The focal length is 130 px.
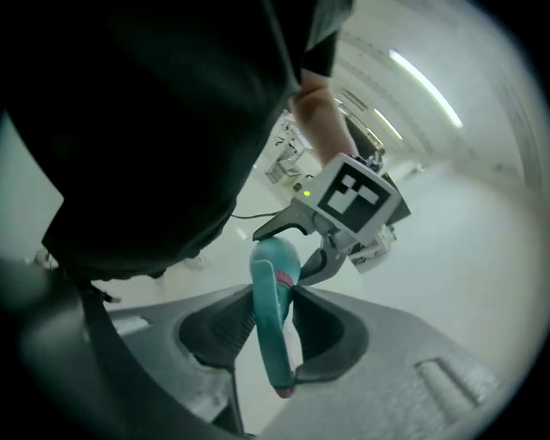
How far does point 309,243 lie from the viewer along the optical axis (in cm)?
51.2

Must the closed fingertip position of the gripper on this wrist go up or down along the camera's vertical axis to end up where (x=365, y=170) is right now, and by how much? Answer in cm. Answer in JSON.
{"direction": "up", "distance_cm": 9.4}

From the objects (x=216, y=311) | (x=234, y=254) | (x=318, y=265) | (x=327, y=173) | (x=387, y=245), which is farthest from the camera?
(x=387, y=245)

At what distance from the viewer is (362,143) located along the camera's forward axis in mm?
1151

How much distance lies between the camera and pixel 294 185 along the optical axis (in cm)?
202.4

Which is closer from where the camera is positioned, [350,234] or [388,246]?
[350,234]

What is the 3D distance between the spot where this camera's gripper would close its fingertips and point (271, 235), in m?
0.095

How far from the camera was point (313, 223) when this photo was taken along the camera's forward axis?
164mm

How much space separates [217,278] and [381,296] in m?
1.441

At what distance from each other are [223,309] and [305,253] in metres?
0.442

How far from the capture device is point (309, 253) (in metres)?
0.484

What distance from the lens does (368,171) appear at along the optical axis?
91mm

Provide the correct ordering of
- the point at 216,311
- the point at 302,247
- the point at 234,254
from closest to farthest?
1. the point at 216,311
2. the point at 234,254
3. the point at 302,247

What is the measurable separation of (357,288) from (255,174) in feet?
5.676

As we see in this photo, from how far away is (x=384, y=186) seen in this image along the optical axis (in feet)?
0.290

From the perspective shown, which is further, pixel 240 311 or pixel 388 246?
pixel 388 246

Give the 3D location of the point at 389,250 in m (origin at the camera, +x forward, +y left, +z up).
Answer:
(1.285, -1.406, -0.387)

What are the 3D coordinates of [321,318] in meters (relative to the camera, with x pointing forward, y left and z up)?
(0.065, -0.027, -0.060)

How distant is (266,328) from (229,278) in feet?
0.823

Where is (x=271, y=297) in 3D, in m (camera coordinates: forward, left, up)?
(0.080, 0.003, -0.053)

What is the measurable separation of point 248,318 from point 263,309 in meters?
0.030

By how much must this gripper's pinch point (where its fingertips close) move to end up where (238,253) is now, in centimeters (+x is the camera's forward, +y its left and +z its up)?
(22.3, 9.3, -3.9)

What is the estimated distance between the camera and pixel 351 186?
10.3cm

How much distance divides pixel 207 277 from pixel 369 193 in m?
0.323

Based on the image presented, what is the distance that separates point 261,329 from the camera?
0.230ft

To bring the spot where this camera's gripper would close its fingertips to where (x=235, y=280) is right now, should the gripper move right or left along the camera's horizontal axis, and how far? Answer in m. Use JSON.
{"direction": "left", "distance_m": 0.093}

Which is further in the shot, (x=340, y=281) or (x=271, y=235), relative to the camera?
(x=340, y=281)
